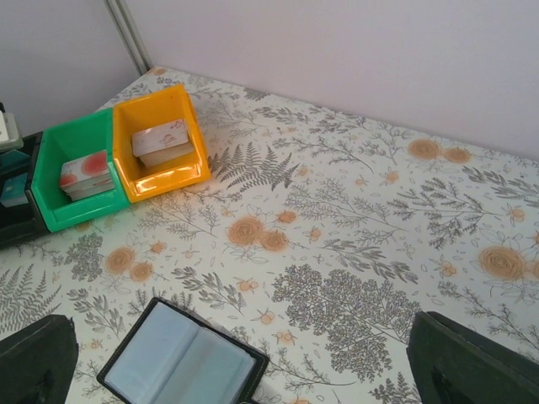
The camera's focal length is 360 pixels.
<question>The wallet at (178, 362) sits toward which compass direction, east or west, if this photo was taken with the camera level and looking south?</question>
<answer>east</answer>
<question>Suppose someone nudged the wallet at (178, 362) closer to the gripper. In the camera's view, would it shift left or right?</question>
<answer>right</answer>
